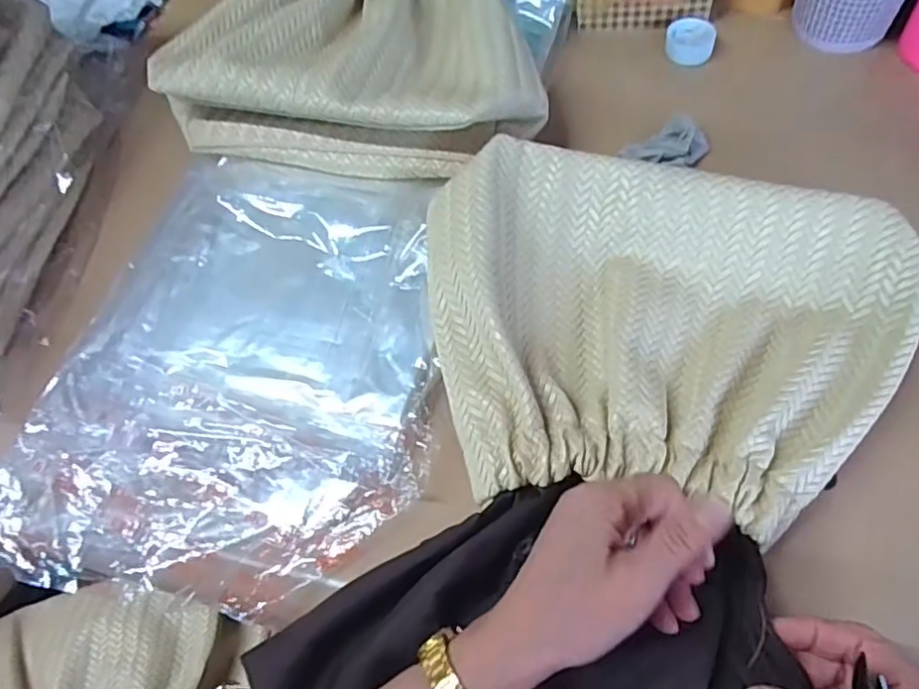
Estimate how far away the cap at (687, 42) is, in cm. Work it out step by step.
Edges: (665, 42), (716, 42)
Physical size ≈ 4.6 cm
Size in the image = 716 - 665 = 51 px
Focal length ≈ 610 px
Depth = focal length × physical size / size in the image = 610 × 4.6 / 51 = 55.0 cm
